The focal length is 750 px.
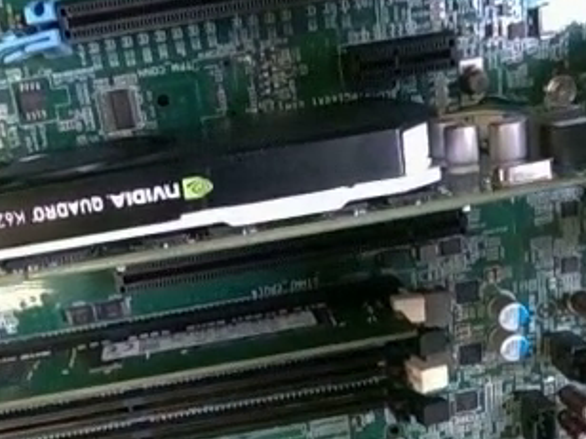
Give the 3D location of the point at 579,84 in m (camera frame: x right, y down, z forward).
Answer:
(0.072, -0.033, 0.202)

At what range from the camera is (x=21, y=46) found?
0.534 ft

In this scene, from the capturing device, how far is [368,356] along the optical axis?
0.675 feet

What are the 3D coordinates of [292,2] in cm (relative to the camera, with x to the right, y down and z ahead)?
(-0.1, -4.8, 17.6)

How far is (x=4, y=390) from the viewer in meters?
0.169

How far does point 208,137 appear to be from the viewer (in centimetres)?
14.8

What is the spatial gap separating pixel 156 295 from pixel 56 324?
2.8cm

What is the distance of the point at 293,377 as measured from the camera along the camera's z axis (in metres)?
0.203

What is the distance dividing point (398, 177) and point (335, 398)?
3.86 inches

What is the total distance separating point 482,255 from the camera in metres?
0.209

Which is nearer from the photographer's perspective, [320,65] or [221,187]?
[221,187]

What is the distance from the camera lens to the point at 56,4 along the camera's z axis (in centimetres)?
16.8

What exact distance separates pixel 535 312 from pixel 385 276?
4.5 cm

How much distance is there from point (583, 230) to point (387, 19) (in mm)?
79

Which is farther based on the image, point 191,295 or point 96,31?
point 191,295

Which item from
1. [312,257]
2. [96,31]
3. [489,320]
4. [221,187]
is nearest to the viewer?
[221,187]

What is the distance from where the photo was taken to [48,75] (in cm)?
18.0

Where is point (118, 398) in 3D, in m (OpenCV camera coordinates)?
(-0.048, 0.049, 0.198)

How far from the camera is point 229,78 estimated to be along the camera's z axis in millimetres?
187

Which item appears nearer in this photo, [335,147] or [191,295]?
[335,147]

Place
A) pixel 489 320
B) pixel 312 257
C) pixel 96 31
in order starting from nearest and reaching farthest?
1. pixel 96 31
2. pixel 312 257
3. pixel 489 320

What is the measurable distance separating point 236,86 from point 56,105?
4.4 centimetres

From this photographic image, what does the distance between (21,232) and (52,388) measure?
63 millimetres
